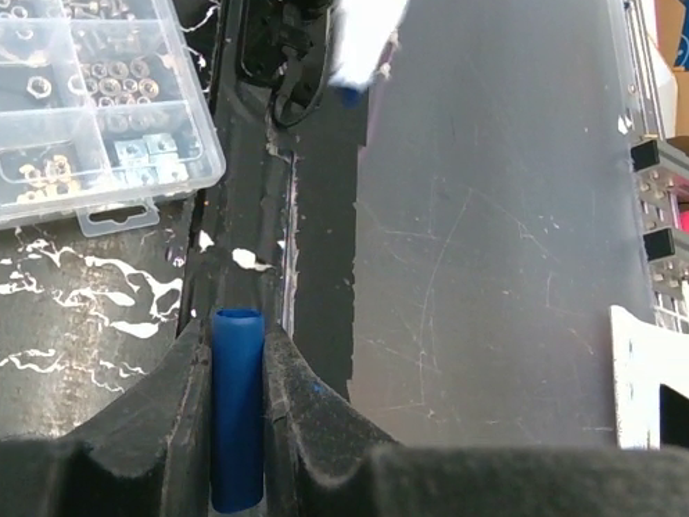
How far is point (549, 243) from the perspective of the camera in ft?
1.928

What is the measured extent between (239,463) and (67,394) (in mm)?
208

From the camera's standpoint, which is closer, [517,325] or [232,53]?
[232,53]

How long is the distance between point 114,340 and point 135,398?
24.0 centimetres

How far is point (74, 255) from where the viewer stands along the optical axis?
30.7 cm

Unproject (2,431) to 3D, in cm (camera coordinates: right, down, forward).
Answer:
(-16.3, 8.3, 26.3)

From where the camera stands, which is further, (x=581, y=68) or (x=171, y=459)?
(x=581, y=68)

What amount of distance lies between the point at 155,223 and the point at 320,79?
200 millimetres

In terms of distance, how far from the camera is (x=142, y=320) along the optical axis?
32.2 cm

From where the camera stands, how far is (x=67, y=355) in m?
0.292

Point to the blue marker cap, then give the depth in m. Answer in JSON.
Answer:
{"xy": [236, 406], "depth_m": 0.118}

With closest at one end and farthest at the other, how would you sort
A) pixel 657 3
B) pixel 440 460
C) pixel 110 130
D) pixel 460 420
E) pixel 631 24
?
pixel 440 460 < pixel 110 130 < pixel 460 420 < pixel 631 24 < pixel 657 3

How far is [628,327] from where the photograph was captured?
608mm

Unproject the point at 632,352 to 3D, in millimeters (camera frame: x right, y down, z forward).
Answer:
(261, 87, 598)

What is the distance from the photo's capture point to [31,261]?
29.2cm

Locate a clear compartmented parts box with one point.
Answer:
(57, 60)

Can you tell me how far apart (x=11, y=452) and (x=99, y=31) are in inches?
13.01

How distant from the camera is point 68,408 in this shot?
11.25 inches

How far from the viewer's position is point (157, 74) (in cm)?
32.7
